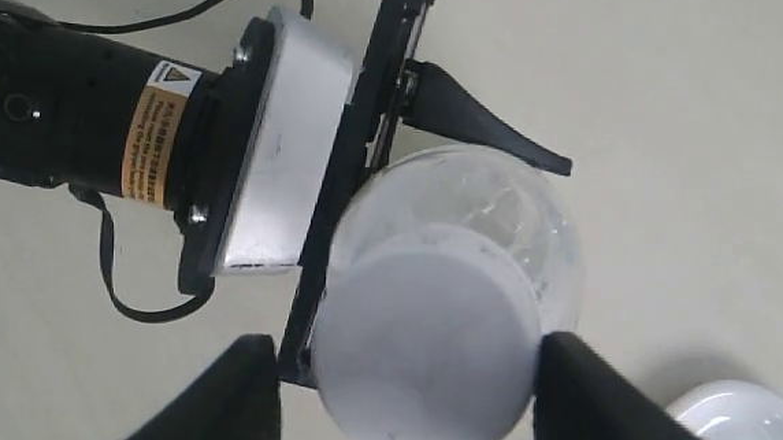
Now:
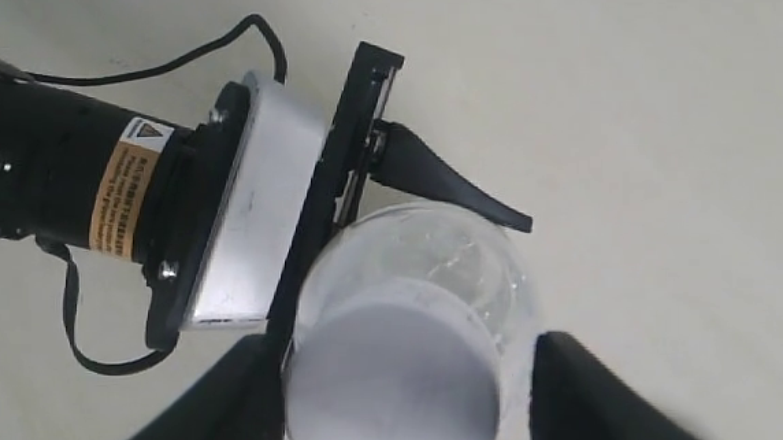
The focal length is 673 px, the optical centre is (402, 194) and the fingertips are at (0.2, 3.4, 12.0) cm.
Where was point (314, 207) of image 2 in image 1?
[344, 152]
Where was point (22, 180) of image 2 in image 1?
[52, 127]
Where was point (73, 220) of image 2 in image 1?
[104, 167]
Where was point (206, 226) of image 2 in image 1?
[234, 171]
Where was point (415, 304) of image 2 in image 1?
[449, 251]
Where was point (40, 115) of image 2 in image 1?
[66, 60]
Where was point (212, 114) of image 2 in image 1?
[237, 52]
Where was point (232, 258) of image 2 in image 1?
[261, 203]
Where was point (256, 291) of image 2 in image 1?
[287, 236]
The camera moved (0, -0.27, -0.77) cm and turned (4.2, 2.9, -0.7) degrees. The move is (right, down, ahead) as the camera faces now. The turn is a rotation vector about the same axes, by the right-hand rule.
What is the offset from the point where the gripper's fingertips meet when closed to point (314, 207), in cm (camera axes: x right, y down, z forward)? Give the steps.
Match in image 1: (344, 152)
Lens distortion: small
Corrected for the turn = (344, 152) rotated by (-4.2, -2.9, 0.7) degrees = (310, 200)
Shift in y = 200 − 207 = -7 px, too small to triangulate
Estimated depth ≈ 24.8 cm
Right of the camera = (x − centre x) × depth / focal length = (314 − 402) × 24.8 / 673 = -3.2 cm
Down from the camera = (y − centre y) × depth / focal length = (207 − 194) × 24.8 / 673 = 0.5 cm
Offset = (right, down, depth) − fingertips = (-3.2, 0.5, 24.8) − (0.2, 3.4, 12.0) = (-3.4, -2.9, 12.8) cm
Would closing now pinch that exact spot? no
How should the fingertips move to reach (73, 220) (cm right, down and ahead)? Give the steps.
Match in image 1: (104, 167)
Lens distortion: small, but the shift is too small to rely on once the turn is undone
Estimated depth ≈ 24.1 cm
Right of the camera = (x − centre x) × depth / focal length = (73 − 402) × 24.1 / 673 = -11.8 cm
Down from the camera = (y − centre y) × depth / focal length = (220 − 194) × 24.1 / 673 = 0.9 cm
Offset = (right, down, depth) − fingertips = (-11.8, 0.9, 24.1) − (0.2, 3.4, 12.0) = (-12.0, -2.5, 12.1) cm
Would closing now pinch that exact spot? no
